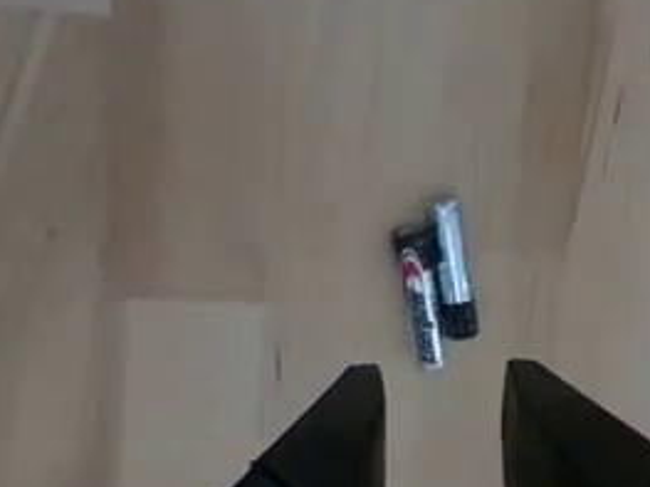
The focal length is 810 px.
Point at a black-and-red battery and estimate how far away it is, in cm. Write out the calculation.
Location: (428, 243)
Edge pixels: (403, 288), (469, 278)
Apparent size = √((469 - 403)² + (288 - 278)²) = 67 px
True size ≈ 2.0 cm
Depth = focal length × true size / apparent size = 810 × 2.0 / 67 = 24.2 cm
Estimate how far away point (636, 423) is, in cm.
26.9
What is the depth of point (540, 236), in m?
0.248
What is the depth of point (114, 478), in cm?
24.9
